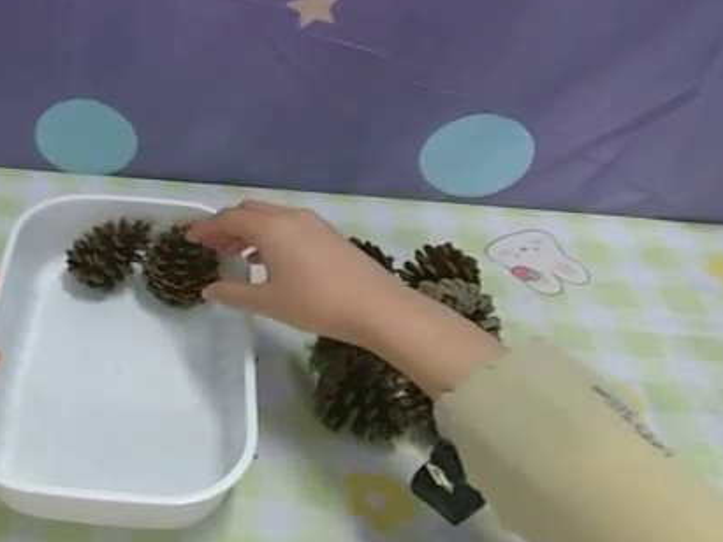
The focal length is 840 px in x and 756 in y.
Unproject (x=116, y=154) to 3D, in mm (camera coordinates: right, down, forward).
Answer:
(-193, -103, 662)

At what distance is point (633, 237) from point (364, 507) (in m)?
0.35

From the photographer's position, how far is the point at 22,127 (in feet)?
2.06

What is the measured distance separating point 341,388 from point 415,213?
255mm

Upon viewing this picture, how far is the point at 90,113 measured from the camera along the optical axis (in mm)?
627

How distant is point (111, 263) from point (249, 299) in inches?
5.92

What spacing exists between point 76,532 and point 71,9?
15.19 inches

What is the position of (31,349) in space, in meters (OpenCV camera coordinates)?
(-0.214, 0.063, 0.539)

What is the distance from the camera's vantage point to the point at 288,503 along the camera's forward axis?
519mm

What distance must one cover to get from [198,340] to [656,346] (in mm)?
310

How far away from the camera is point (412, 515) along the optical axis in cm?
53.7

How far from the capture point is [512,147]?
712 millimetres

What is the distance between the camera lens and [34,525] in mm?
459

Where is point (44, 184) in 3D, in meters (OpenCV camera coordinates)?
(-0.258, -0.076, 0.668)

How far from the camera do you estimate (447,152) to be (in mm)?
706

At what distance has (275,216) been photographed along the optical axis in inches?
18.73

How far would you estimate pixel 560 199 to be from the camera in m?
0.76
